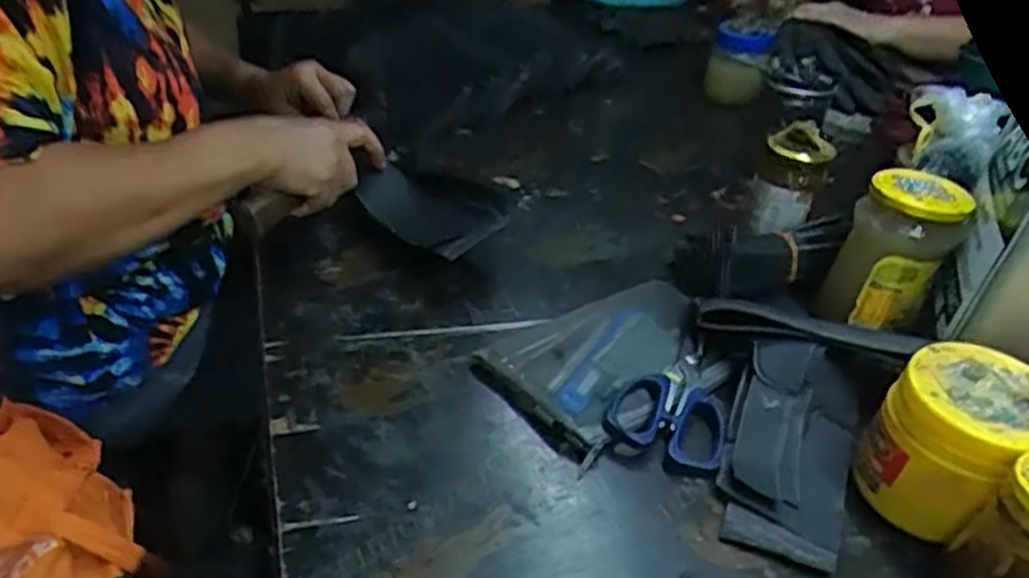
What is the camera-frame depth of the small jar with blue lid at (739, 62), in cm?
100.4
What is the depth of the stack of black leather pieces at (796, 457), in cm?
53.0
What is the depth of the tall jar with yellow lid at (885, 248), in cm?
62.3
